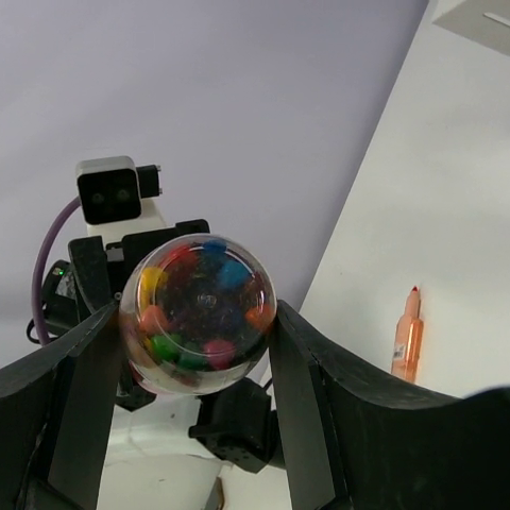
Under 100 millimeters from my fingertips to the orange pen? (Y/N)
N
